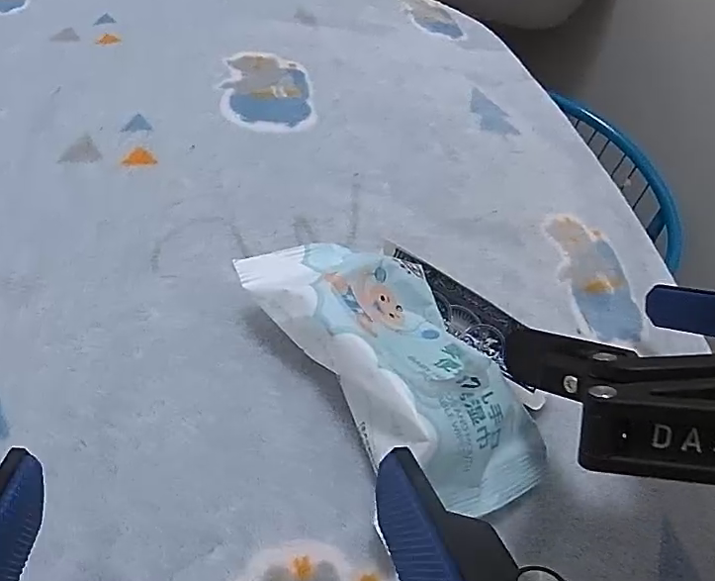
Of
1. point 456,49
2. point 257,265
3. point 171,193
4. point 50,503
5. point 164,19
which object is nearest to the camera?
point 50,503

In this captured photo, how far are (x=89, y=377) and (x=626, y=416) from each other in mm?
159

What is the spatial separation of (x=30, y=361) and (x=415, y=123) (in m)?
0.250

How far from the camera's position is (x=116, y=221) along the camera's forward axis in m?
0.229

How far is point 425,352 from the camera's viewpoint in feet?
0.611

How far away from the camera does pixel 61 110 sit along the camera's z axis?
0.270 m

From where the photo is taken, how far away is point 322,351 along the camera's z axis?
0.187m

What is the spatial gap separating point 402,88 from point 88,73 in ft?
0.625

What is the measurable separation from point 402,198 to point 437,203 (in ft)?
0.061

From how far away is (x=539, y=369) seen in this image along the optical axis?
0.185 m

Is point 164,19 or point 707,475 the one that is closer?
point 707,475

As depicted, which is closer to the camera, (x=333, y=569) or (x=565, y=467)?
(x=333, y=569)

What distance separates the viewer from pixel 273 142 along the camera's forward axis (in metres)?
0.294

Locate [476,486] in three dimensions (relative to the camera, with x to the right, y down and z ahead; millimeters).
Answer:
(39, 60, 183)

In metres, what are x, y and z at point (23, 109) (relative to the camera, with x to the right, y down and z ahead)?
(-0.164, -0.095, 0.264)

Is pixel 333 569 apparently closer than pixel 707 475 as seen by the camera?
No

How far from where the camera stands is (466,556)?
0.088m

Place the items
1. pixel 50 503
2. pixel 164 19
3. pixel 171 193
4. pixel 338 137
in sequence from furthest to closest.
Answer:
1. pixel 164 19
2. pixel 338 137
3. pixel 171 193
4. pixel 50 503

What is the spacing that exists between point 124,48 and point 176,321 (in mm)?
213

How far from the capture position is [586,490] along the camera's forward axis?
0.209m

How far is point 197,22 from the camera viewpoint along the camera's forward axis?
1.222ft

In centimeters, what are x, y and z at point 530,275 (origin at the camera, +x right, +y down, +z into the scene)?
(8.2, -0.7, 28.0)
